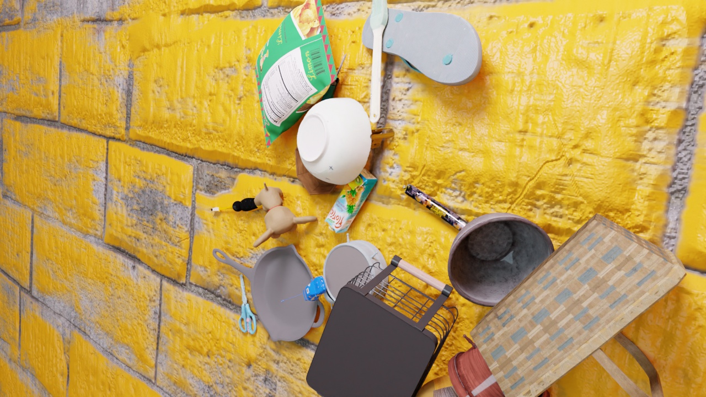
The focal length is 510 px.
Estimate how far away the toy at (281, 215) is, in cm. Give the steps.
Edge pixels: (253, 246), (316, 217)
Real size parallel to the image plane ≈ 13.9 cm
Apparent size = √((316 - 253)² + (246 - 217)²) = 69 px
Depth = focal length × real size / apparent size = 510 × 13.9 / 69 = 102.7 cm
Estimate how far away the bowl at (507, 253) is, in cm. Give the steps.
Edge pixels: (458, 293), (534, 223)
Real size parallel to the image plane ≈ 14.7 cm
Apparent size = √((534 - 458)² + (293 - 223)²) = 103 px
Depth = focal length × real size / apparent size = 510 × 14.7 / 103 = 72.8 cm
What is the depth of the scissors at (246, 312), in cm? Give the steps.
Edge pixels: (242, 275), (242, 332)
Real size parallel to the image plane ≈ 13.0 cm
Apparent size = 332 - 275 = 57 px
Depth = focal length × real size / apparent size = 510 × 13.0 / 57 = 116.3 cm
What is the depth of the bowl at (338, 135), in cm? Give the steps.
Edge pixels: (335, 98), (335, 185)
Real size parallel to the image plane ≈ 15.0 cm
Apparent size = 185 - 98 = 87 px
Depth = focal length × real size / apparent size = 510 × 15.0 / 87 = 87.9 cm
